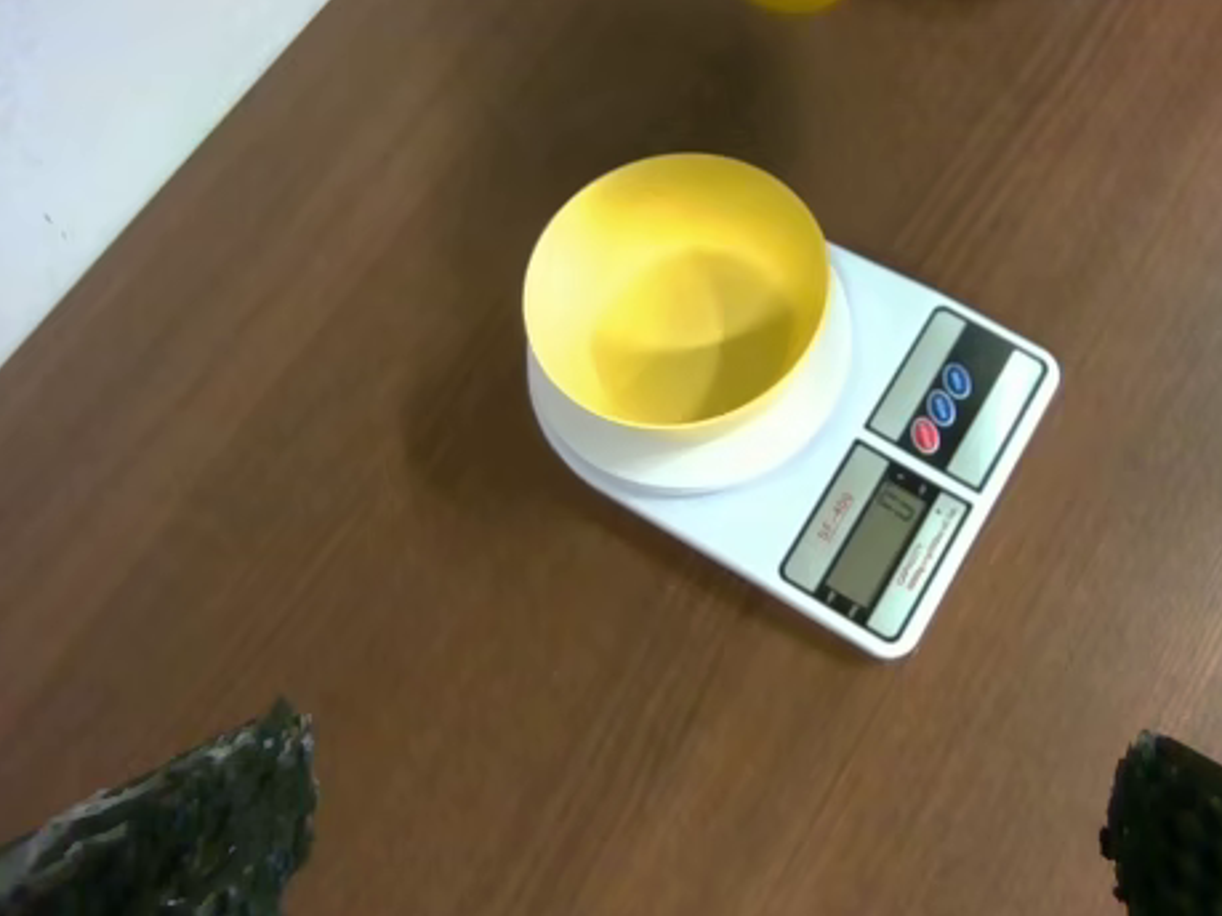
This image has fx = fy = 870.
Q1. How wide is the yellow scoop @ x=680, y=267 where the fingers would close on it? Report lengths in inches.
A1. around 4.7 inches

Q2. How far is the yellow scoop @ x=680, y=267 away from the display @ x=893, y=512? Report lengths in inches.
A2. around 5.5 inches

Q3. I'd like the distance from the camera to the display. Report lengths in inches.
A3. around 14.2 inches

